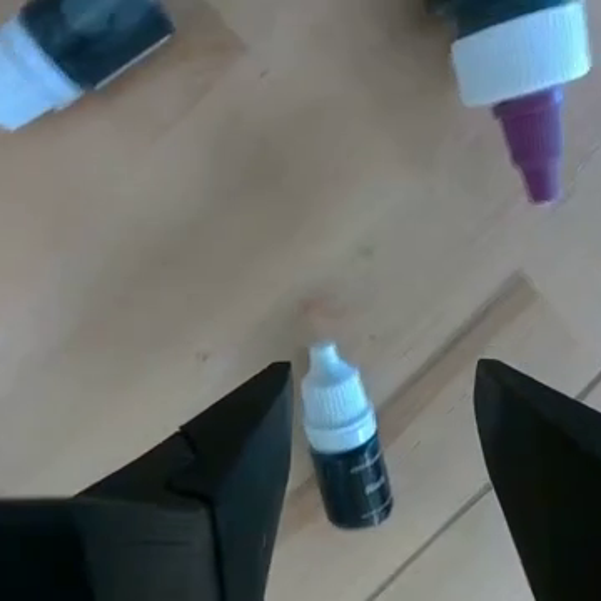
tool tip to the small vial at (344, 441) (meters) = 0.03
